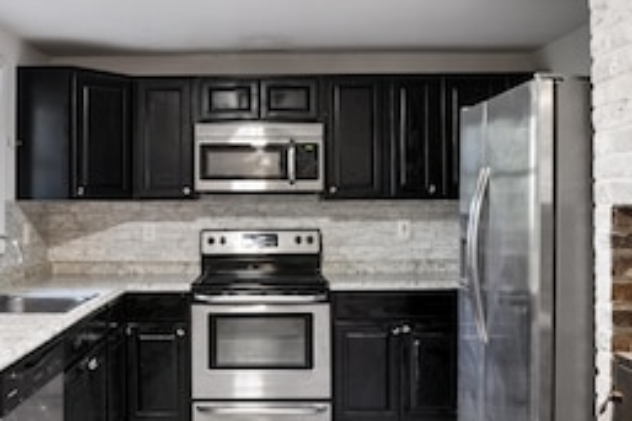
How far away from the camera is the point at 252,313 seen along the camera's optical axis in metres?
4.20

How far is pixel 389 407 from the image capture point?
14.2 feet

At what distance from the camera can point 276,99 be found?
4624 millimetres

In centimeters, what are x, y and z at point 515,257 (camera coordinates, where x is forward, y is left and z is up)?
(279, -70, -17)

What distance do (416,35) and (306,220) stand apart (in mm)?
1340

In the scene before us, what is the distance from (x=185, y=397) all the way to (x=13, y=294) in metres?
1.18

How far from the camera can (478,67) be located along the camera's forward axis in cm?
504

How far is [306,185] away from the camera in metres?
4.59

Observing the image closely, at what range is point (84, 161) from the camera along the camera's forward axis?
14.2 ft

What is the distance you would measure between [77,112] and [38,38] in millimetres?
485

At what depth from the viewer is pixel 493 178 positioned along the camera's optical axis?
9.93ft

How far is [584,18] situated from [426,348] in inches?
77.7

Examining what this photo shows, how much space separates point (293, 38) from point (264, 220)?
1.19m

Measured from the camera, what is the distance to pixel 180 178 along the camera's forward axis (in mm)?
4576

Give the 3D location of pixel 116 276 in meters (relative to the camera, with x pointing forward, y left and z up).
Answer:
(4.69, 1.29, -0.43)

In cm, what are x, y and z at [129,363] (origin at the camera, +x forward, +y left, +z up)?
(416, 108, -87)

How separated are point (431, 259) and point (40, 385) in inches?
118

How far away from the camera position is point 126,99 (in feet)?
14.9
